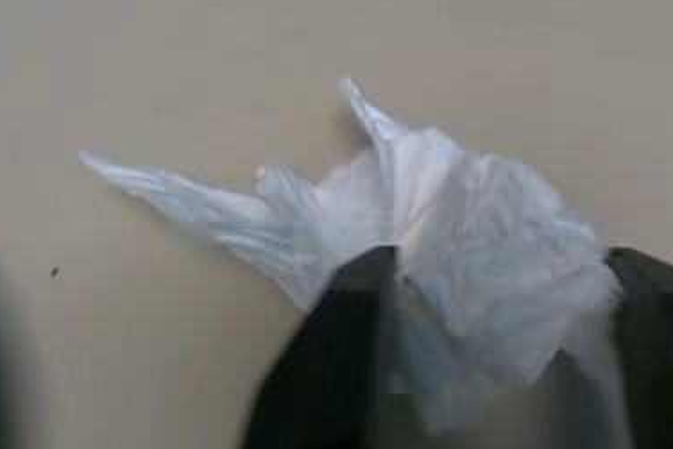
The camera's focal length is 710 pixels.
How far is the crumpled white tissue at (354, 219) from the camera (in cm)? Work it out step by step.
True size ≈ 4.2 cm
Edges: (291, 301), (425, 129)
Apparent size = √((425 - 291)² + (301 - 129)²) = 218 px
Depth = focal length · true size / apparent size = 710 · 4.2 / 218 = 13.7 cm
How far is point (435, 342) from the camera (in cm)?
11.7
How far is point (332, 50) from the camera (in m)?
0.170
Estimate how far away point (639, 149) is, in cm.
15.2
